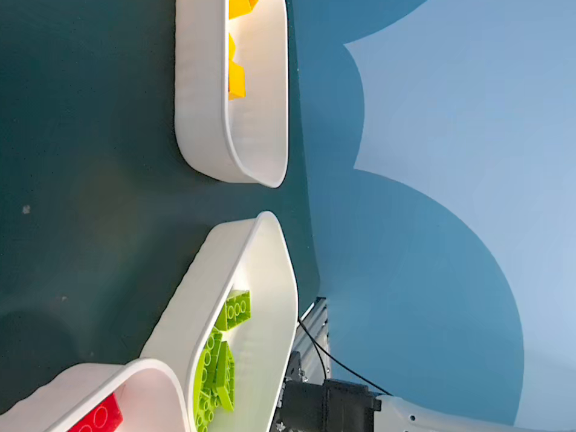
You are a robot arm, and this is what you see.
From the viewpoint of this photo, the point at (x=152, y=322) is 34 cm away.
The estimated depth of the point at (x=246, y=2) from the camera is 46 cm.
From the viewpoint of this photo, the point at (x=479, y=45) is 75 cm away.
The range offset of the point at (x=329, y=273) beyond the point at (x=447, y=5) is 12 cm.
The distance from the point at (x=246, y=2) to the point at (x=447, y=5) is 43 cm.
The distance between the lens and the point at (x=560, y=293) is 78 cm.
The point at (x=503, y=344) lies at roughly 81 cm from the camera.
